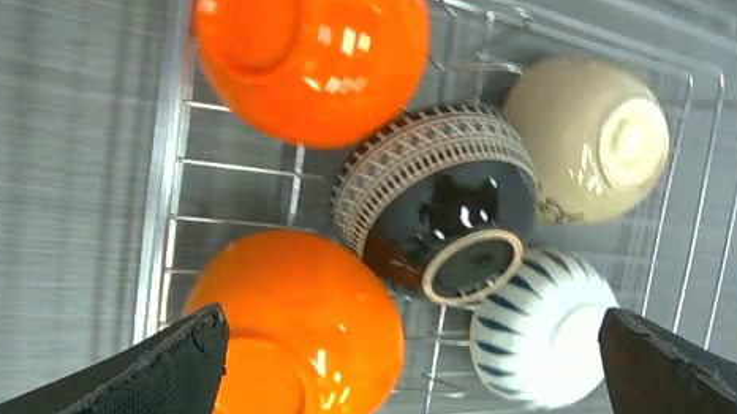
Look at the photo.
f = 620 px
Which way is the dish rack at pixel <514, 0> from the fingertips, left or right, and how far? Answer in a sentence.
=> Measured left/right from the fingertips, the dish rack sits 2.4in to the right.
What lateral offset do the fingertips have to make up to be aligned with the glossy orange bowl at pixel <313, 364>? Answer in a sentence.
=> The left/right gap between the gripper fingers and the glossy orange bowl at pixel <313, 364> measures 1.9in to the left.
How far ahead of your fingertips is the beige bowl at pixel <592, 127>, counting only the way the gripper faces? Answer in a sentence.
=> The gripper's remaining advance to be level with the beige bowl at pixel <592, 127> is 8.0in.
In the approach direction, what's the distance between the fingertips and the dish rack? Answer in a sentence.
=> Along the gripper's pointing direction, the dish rack lies ahead of the fingertips by 12.5in.
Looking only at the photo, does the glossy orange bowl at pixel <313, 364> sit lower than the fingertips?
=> Yes.
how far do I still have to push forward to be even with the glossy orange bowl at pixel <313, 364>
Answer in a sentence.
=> Projected onto the approach axis, the distance from the fingertips to the glossy orange bowl at pixel <313, 364> comes to 2.1in.
